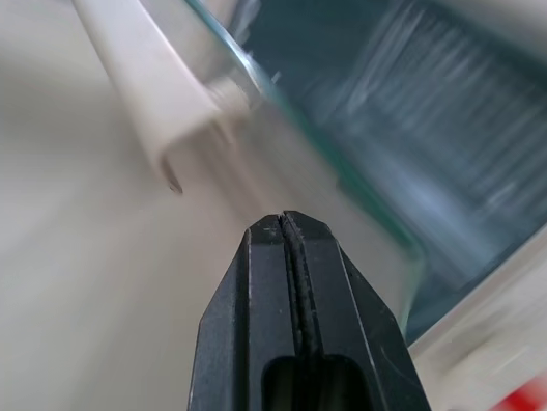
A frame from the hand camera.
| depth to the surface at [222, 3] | 30.1 centimetres. |
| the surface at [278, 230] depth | 8.2 centimetres. |
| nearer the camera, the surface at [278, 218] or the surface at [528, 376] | The surface at [278, 218]. |
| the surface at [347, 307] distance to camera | 6.4 centimetres. |
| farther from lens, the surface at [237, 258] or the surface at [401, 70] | The surface at [401, 70]. |
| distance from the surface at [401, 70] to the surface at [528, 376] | 31.9 centimetres. |
